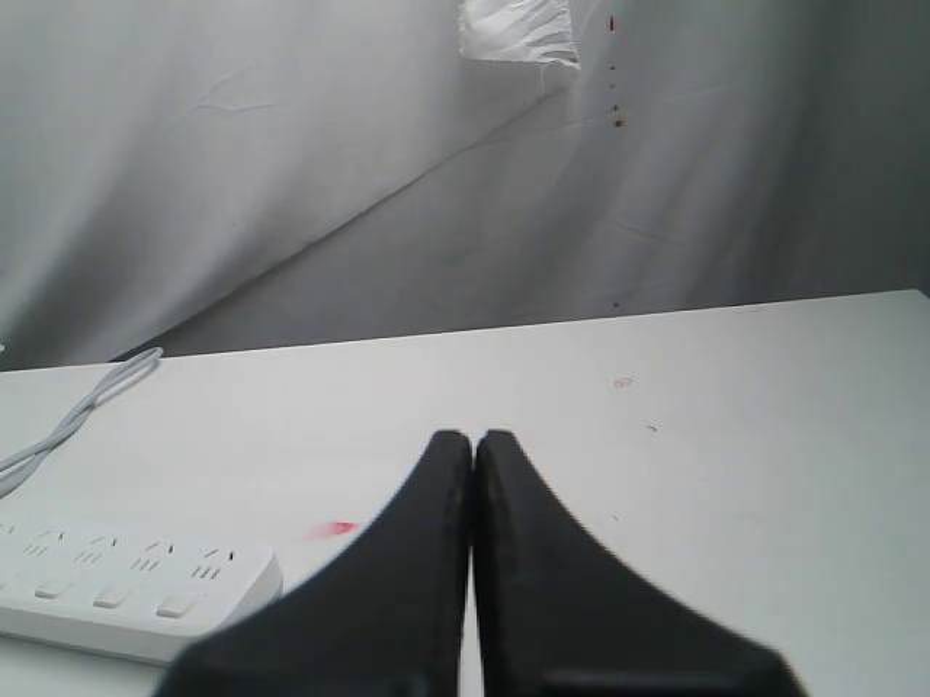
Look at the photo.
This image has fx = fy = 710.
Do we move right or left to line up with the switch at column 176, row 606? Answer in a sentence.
Relative to the end effector, the switch at column 176, row 606 falls on the left.

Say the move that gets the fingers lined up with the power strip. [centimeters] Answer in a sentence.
The in-plane displacement between the gripper axis and the power strip amounts to 17.9cm to the left and 20.0cm down.

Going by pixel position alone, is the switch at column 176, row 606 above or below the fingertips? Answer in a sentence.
The switch at column 176, row 606 appears below the fingertips in the image.

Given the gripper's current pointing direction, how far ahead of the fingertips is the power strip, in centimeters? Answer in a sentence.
In the gripper's forward direction, the gap from the tips to the power strip measures 21.3cm.

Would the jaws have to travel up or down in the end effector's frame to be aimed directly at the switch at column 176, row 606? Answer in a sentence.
For pointing at the switch at column 176, row 606, the required vertical shift in the gripper's frame is down.

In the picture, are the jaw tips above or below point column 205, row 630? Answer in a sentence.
In the picture, the jaw tips are above point column 205, row 630.

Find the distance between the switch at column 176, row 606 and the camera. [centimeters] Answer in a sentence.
The distance between the lens and the switch at column 176, row 606 is 37.2cm.

